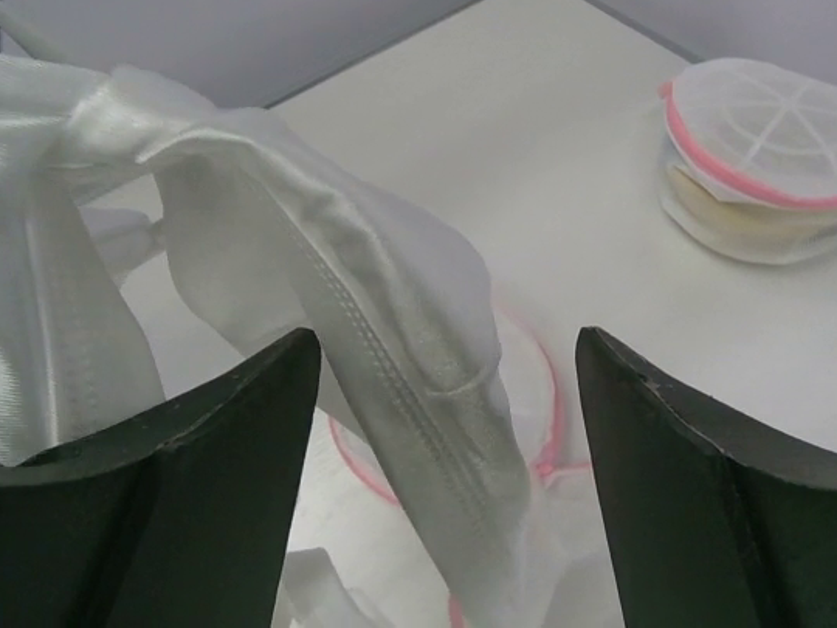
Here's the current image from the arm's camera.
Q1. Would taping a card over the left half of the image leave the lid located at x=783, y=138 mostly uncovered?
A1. yes

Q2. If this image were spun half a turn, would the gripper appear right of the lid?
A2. yes

